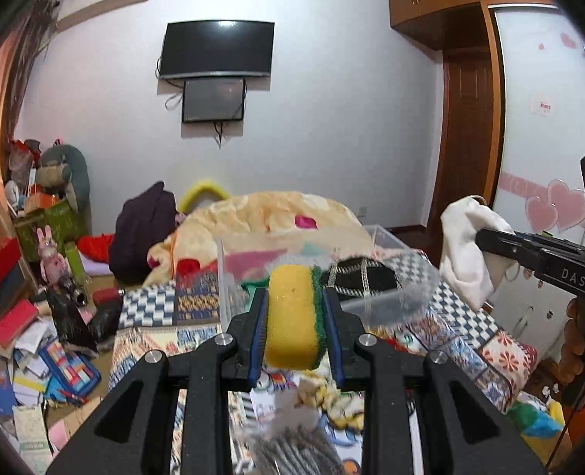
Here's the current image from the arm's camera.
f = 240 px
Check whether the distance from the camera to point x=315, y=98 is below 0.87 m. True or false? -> False.
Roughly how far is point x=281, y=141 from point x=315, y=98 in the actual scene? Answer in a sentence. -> Between point x=281, y=141 and point x=315, y=98, the distance is 42.4 cm.
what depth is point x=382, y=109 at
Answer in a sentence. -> Point x=382, y=109 appears at a camera distance of 169.2 cm.
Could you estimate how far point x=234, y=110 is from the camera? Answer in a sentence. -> The camera sees point x=234, y=110 at a depth of 131.8 cm.
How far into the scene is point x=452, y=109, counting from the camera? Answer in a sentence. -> Looking through the camera, point x=452, y=109 is about 168.1 cm away.
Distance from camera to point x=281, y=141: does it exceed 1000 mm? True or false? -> True.
